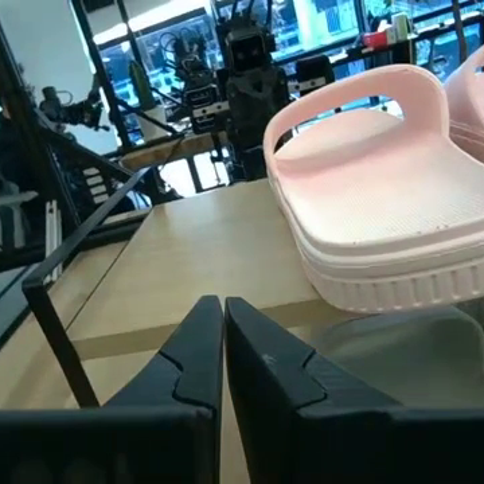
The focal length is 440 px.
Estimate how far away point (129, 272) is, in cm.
25.6
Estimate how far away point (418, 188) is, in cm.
19.2
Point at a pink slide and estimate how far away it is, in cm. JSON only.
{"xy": [385, 219], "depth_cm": 17.4}
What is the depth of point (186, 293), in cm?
20.7
